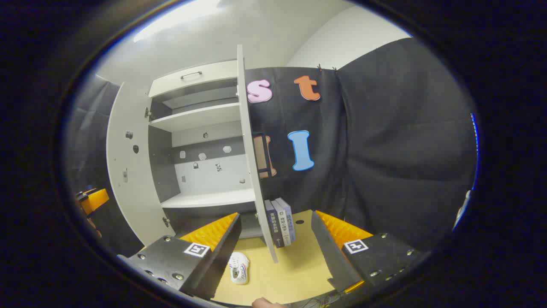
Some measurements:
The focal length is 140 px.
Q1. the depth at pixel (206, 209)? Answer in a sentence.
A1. Relative to the camera, pixel (206, 209) sits at a depth of 73.1 centimetres.

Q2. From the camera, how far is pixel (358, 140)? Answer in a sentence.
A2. In camera coordinates, pixel (358, 140) has a depth of 88.5 centimetres.

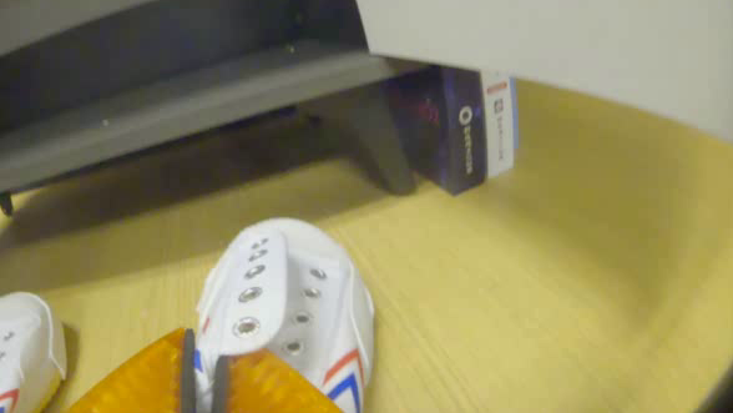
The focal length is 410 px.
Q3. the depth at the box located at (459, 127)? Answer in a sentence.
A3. Relative to the camera, the box located at (459, 127) sits at a depth of 31.7 centimetres.

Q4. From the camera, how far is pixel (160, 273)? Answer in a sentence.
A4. In camera coordinates, pixel (160, 273) has a depth of 27.9 centimetres.

